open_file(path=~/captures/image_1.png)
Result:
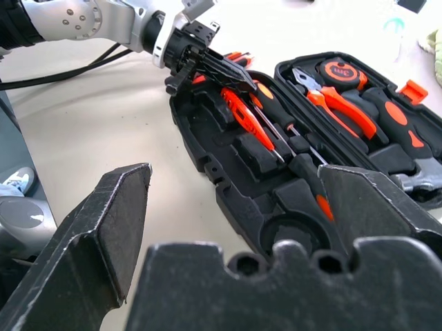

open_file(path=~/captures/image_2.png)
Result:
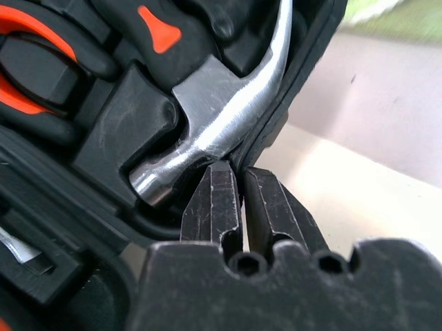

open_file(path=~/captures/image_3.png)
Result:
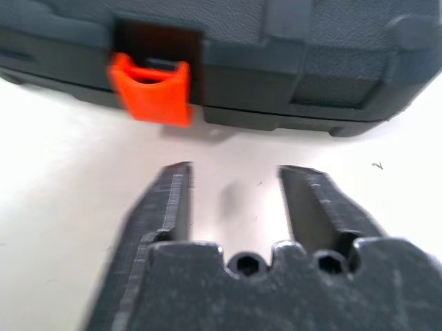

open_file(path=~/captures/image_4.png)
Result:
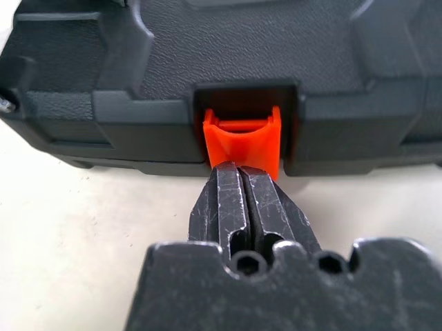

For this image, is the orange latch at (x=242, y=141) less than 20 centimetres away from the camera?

yes

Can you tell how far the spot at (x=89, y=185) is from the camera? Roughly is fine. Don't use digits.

fifteen centimetres

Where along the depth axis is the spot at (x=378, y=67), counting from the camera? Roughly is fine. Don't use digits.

eight centimetres

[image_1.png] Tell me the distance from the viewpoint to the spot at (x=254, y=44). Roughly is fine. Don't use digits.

forty centimetres

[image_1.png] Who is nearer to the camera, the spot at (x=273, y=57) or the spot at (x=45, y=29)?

the spot at (x=45, y=29)

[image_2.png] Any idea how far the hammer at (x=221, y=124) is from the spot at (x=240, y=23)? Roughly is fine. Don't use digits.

three centimetres

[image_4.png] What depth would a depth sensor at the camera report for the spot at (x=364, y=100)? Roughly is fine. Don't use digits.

eight centimetres

